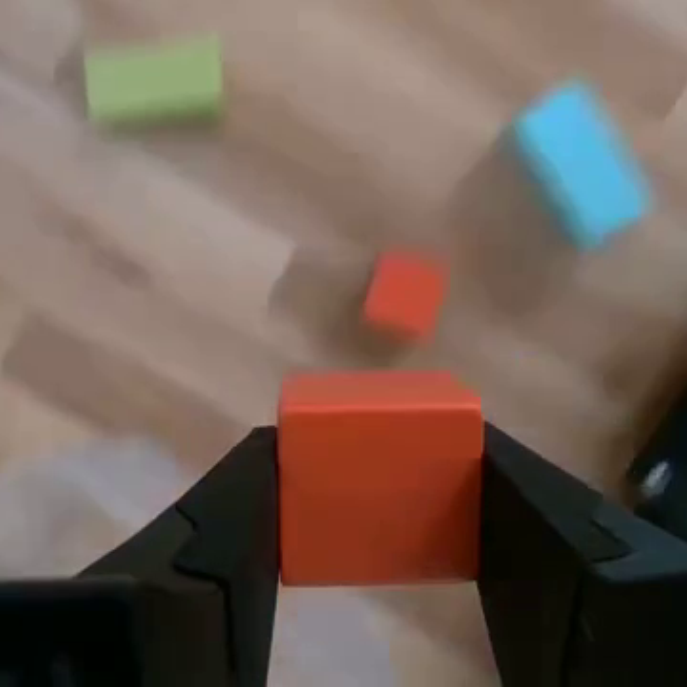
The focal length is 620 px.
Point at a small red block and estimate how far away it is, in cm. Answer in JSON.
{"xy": [407, 296], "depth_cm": 26.4}
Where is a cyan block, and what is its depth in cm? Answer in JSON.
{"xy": [579, 163], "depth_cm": 25.2}
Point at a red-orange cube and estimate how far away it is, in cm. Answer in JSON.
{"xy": [378, 468], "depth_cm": 9.1}
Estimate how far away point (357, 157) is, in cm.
28.9
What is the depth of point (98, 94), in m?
0.28
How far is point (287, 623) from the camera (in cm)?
31.5
